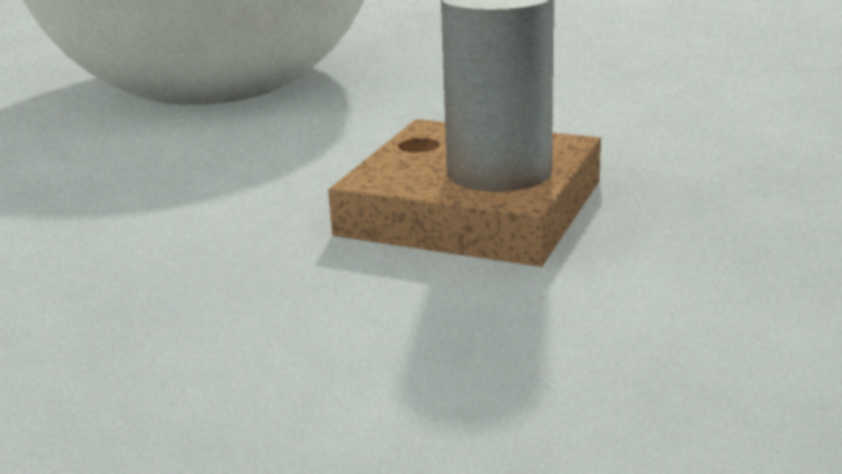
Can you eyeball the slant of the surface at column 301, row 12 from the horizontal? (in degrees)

68

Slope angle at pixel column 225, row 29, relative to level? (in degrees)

69

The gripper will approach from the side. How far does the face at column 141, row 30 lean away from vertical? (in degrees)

21

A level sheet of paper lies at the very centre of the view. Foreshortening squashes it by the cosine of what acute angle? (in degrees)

65

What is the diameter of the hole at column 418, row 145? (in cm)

1.6

